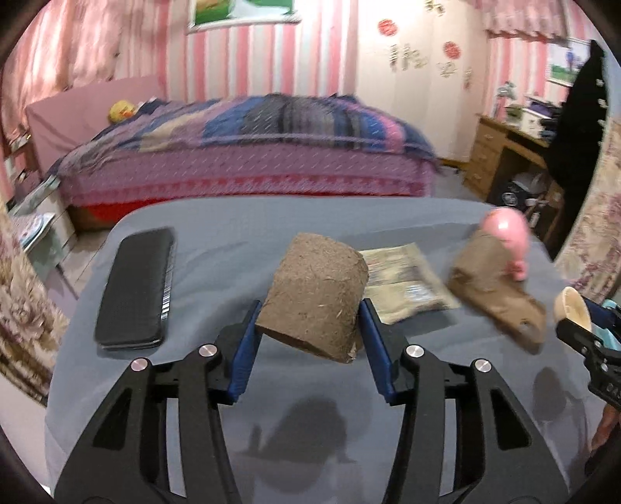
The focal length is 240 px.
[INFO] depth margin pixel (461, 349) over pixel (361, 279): 6 centimeters
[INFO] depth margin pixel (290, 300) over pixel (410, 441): 6 centimeters
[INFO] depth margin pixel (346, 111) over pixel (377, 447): 87 centimeters
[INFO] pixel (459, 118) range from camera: 198 centimeters
